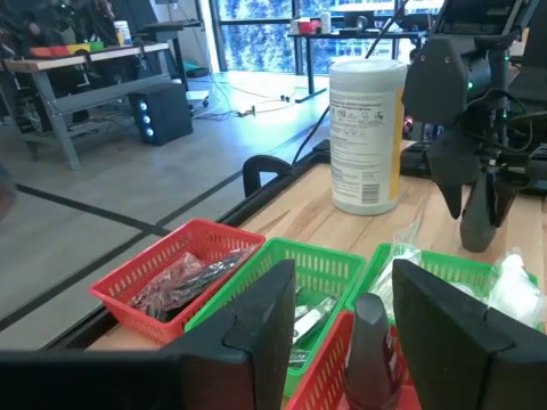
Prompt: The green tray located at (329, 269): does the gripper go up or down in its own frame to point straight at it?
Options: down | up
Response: down

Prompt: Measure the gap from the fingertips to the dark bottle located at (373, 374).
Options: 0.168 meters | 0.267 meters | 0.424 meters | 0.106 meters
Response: 0.168 meters

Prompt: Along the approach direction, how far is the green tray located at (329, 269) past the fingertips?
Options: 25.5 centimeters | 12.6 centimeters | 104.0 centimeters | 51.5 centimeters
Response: 25.5 centimeters

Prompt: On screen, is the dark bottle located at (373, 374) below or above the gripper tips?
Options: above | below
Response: below

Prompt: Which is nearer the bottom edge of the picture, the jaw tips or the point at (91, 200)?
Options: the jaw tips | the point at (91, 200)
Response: the jaw tips

